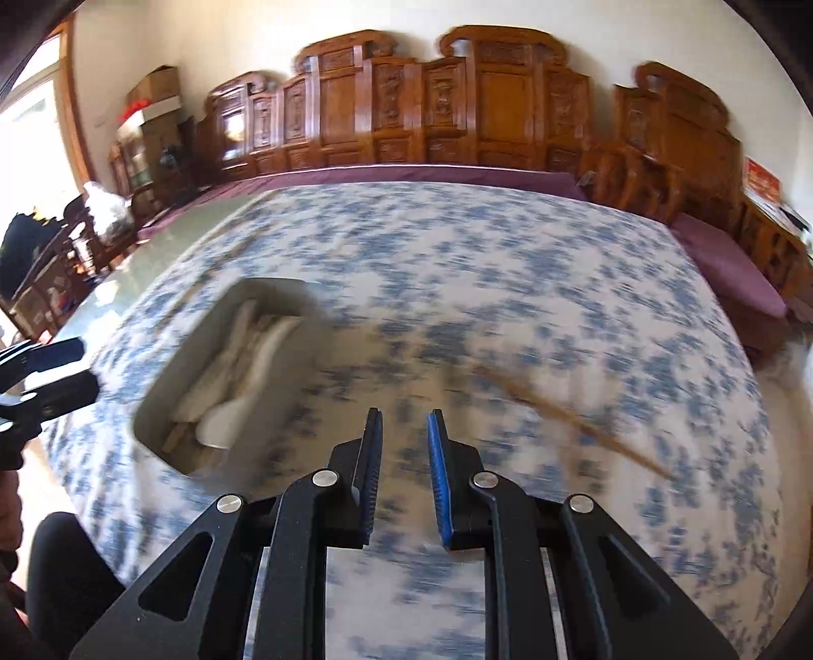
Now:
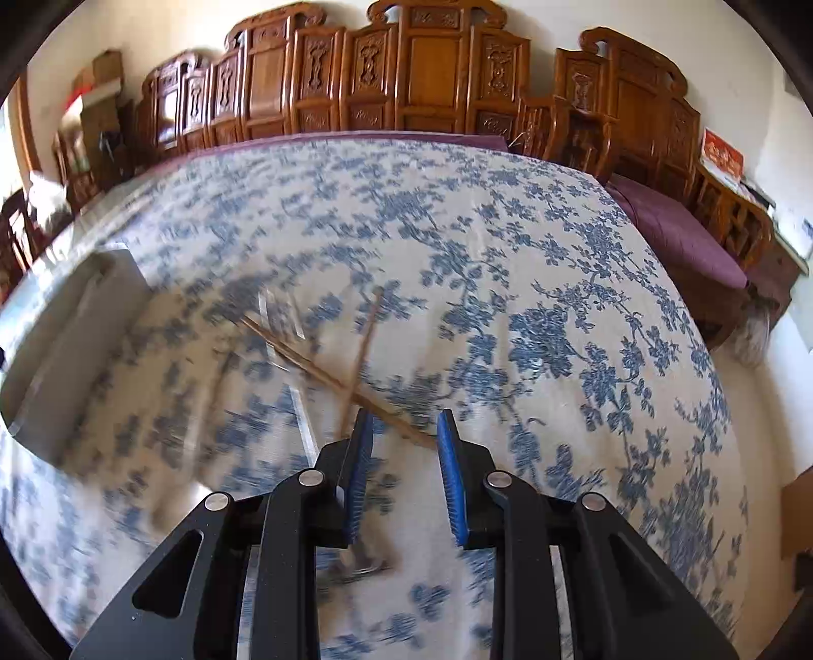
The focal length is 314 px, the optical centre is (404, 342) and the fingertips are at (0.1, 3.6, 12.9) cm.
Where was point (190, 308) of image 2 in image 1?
[395, 348]
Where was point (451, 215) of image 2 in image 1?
[583, 275]
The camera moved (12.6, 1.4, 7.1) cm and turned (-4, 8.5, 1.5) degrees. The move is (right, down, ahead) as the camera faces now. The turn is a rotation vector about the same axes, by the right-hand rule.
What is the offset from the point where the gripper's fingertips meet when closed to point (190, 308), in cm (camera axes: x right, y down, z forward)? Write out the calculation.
Match in image 1: (395, 348)
Lens distortion: too large to triangulate
Depth: about 21.5 cm
Right of the camera: about -17.7 cm
Down from the camera: about -2.8 cm
From the fingertips = (right, down, depth) - fingertips = (-17.7, -2.8, 21.5) - (0.1, 3.6, 12.9) = (-17.8, -6.4, 8.6) cm
Between the fingers? no
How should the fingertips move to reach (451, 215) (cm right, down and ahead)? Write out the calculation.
Match in image 1: (583, 275)
Lens distortion: too large to triangulate
Depth: about 30.4 cm
Right of the camera: about 4.9 cm
Down from the camera: about -13.3 cm
From the fingertips = (right, down, depth) - fingertips = (4.9, -13.3, 30.4) - (0.1, 3.6, 12.9) = (4.8, -16.9, 17.5) cm
Between the fingers? no
